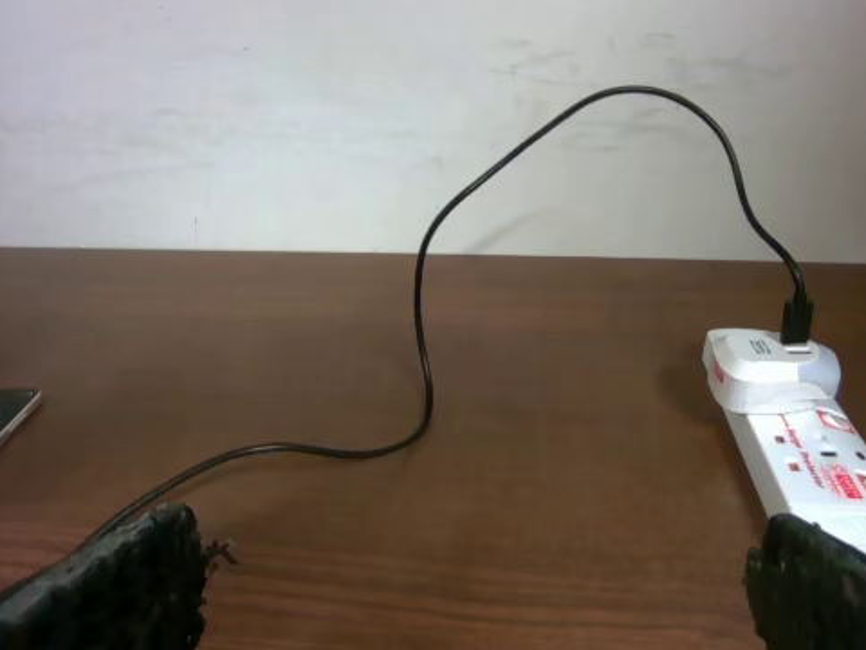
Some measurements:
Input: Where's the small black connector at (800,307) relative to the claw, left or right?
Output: right
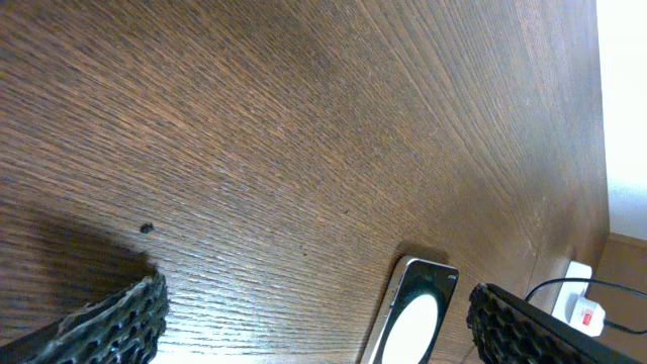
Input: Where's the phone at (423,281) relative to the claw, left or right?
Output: right
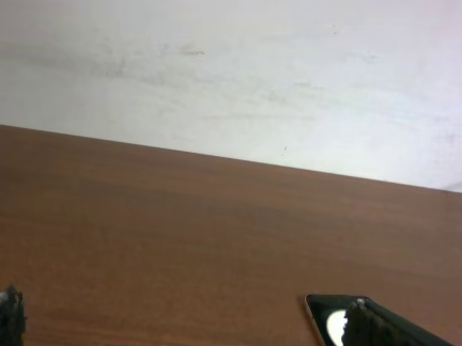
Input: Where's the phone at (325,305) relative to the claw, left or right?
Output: right
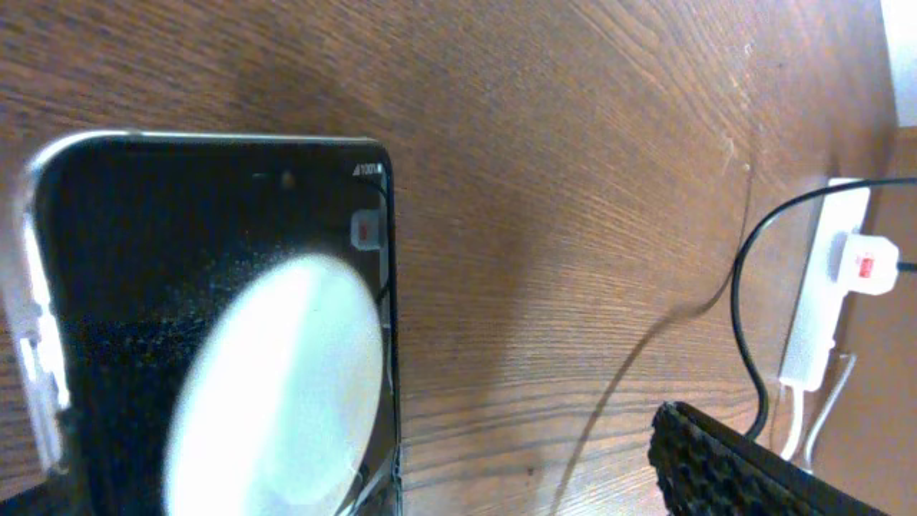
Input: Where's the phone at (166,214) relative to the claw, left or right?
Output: left
